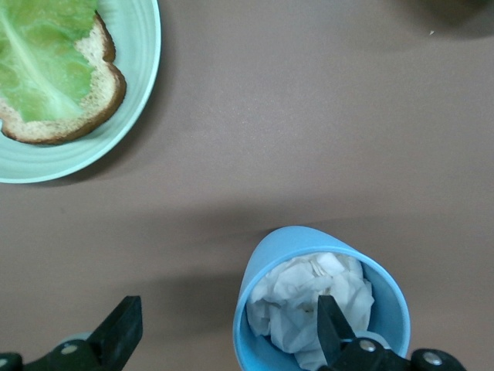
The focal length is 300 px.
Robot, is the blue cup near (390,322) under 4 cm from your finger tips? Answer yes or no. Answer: no
